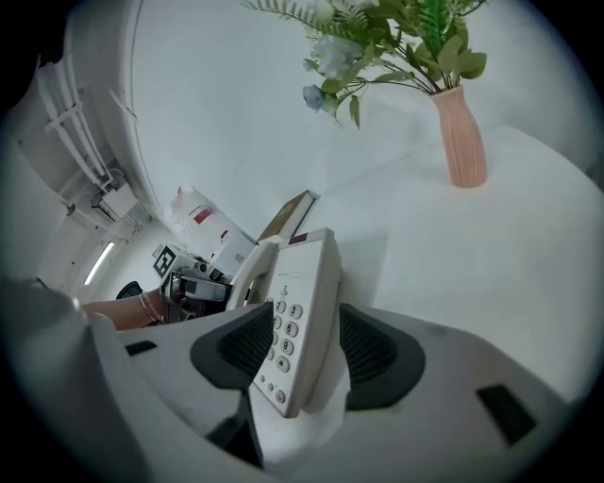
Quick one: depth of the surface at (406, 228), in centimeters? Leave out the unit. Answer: 17.6
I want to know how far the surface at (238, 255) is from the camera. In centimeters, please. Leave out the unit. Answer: 98.3
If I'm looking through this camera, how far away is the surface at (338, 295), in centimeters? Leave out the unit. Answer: 18.2
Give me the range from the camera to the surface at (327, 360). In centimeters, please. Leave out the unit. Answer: 12.6
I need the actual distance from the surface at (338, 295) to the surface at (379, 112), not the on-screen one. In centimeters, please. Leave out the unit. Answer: 38.9
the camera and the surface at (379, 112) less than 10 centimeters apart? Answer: No.
